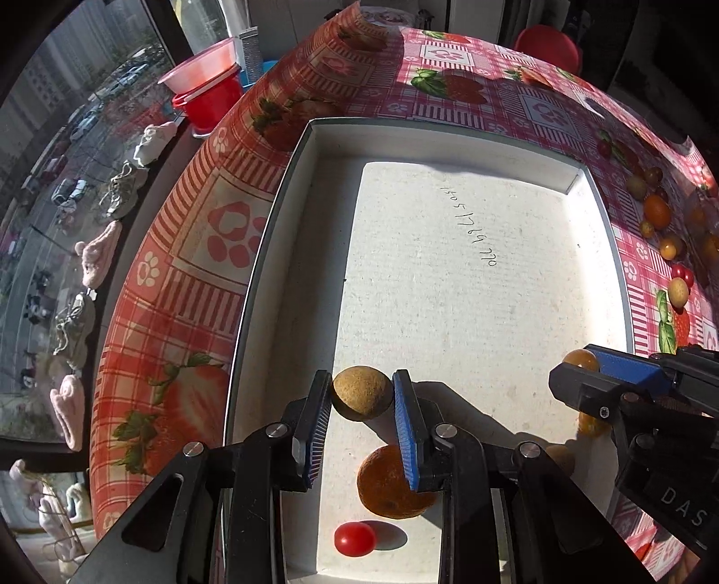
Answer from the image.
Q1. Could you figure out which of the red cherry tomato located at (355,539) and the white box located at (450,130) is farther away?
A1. The white box, I'd say.

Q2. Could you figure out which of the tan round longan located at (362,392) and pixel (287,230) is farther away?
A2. Pixel (287,230), I'd say.

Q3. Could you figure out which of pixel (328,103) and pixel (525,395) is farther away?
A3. Pixel (328,103), I'd say.

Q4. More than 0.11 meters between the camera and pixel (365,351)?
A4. yes

